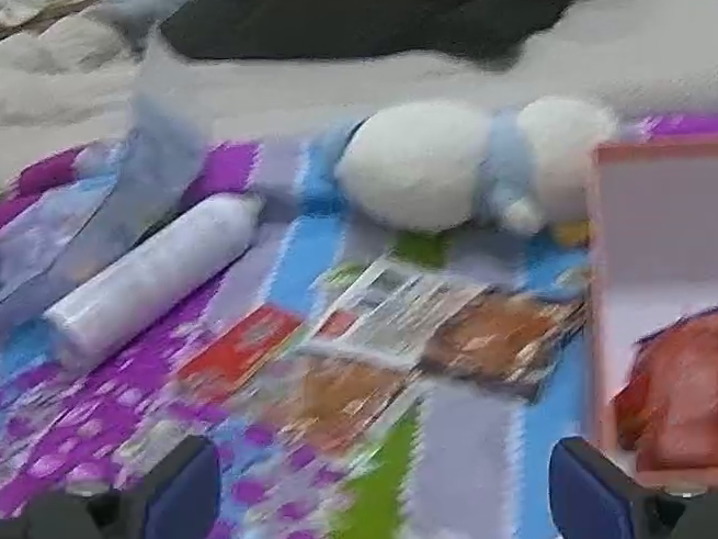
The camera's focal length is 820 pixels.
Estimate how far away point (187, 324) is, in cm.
63.1
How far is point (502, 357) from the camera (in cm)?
52.2
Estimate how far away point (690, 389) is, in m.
0.382
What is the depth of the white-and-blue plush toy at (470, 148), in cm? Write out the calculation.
Physical size ~ 9.4 cm
Edge pixels: (466, 223), (473, 106)
Size in pixels = sqrt((473 - 466)**2 + (223 - 106)**2) = 117 px
Depth = focal length * physical size / size in pixels = 820 * 9.4 / 117 = 65.9 cm
